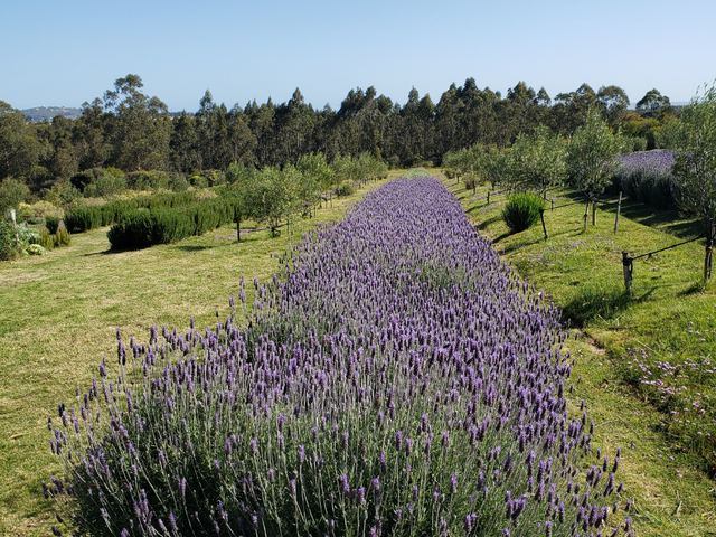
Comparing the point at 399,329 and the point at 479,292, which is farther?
the point at 479,292

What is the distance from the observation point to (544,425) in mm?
2682

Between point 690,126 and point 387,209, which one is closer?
point 690,126

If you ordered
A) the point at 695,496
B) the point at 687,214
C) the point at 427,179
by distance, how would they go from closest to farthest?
the point at 695,496 → the point at 687,214 → the point at 427,179

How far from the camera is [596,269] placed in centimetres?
888

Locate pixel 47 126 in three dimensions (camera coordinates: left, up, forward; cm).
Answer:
(4748, 2164, 7094)

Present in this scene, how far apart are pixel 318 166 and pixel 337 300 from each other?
1942cm

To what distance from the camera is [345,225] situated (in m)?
10.6

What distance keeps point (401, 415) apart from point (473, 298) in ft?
10.4

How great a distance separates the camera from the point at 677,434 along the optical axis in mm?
4219

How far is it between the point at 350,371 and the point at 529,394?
3.83 feet

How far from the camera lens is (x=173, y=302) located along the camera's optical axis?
8.18 m

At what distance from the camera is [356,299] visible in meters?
5.12

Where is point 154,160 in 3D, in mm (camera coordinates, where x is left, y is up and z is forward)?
(24311, 12926, 55531)

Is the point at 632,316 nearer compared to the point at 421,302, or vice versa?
the point at 421,302

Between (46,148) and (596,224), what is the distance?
59.7 metres

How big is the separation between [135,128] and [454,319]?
62.1 m

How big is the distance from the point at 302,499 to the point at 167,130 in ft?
223

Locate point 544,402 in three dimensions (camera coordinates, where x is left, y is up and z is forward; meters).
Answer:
(-1.13, -0.81, 2.81)

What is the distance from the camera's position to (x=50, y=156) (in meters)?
55.5

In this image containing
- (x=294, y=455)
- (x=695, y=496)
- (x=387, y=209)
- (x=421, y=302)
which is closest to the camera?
(x=294, y=455)

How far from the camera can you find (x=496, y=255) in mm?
7512

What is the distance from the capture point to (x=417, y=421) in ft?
9.50
